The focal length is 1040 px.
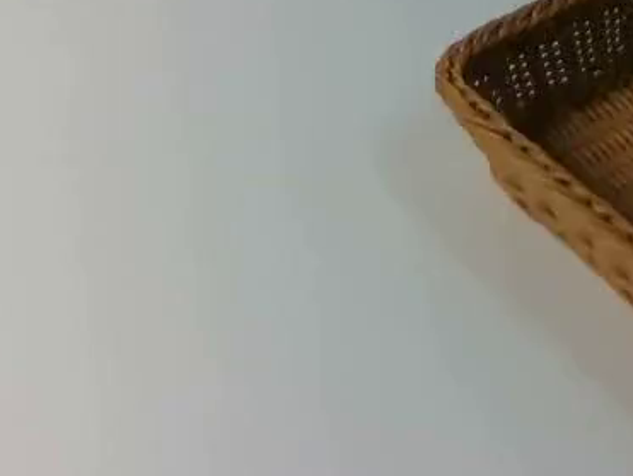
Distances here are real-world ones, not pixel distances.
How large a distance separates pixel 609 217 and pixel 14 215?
0.292 m

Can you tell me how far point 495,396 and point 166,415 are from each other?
0.462ft

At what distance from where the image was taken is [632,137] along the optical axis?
548 mm

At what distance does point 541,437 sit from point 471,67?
0.192 metres

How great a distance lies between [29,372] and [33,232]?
8.5 centimetres

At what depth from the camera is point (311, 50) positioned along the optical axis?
0.618m

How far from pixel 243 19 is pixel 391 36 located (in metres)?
0.093

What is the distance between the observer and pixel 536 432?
1.420 ft

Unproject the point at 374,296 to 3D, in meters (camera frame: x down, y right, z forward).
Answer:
(0.027, 0.027, 0.487)

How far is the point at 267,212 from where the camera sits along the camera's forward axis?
20.79 inches

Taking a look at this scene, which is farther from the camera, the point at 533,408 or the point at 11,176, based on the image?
the point at 11,176

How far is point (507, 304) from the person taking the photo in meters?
0.479

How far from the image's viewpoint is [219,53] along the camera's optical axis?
62.1cm

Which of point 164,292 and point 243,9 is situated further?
point 243,9

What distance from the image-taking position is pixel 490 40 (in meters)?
0.525

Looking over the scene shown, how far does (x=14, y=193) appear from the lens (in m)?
0.549

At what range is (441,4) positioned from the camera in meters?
0.644

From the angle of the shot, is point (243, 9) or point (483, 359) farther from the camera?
point (243, 9)

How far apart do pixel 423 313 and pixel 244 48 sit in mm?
225

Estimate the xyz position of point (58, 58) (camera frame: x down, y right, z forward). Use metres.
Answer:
(-0.105, -0.150, 0.627)

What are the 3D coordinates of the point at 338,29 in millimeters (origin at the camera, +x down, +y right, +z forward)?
(-125, 13, 631)
